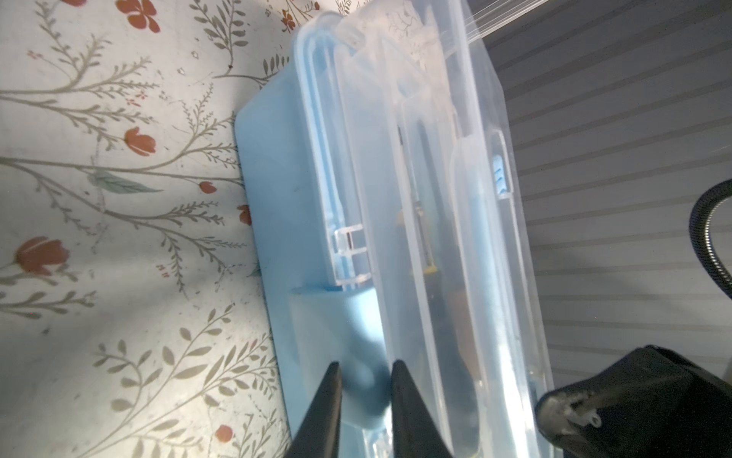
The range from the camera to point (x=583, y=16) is 51.8 cm.
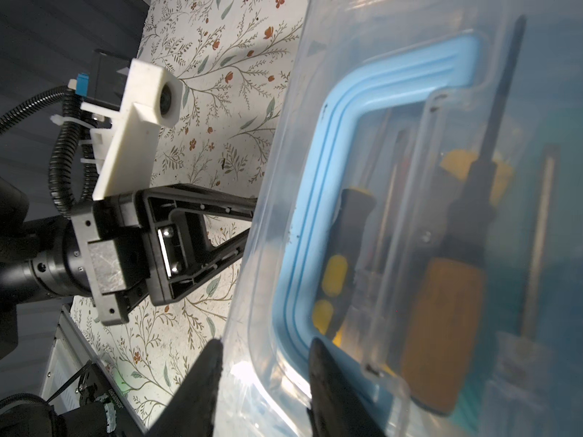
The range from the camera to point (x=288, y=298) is 10.6 cm.
